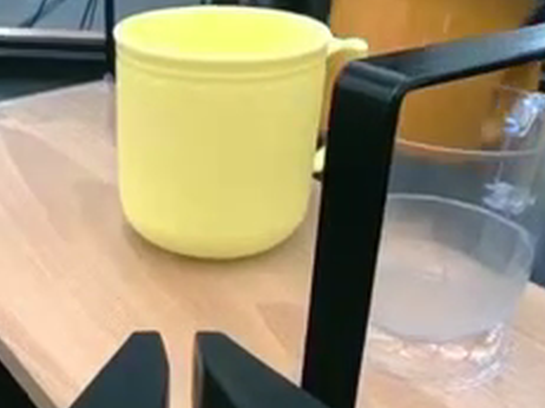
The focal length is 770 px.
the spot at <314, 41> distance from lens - 32.1 centimetres.
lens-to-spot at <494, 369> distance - 28.3 centimetres.
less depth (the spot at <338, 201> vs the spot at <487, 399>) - The spot at <338, 201>.
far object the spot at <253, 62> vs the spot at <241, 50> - The spot at <241, 50>.
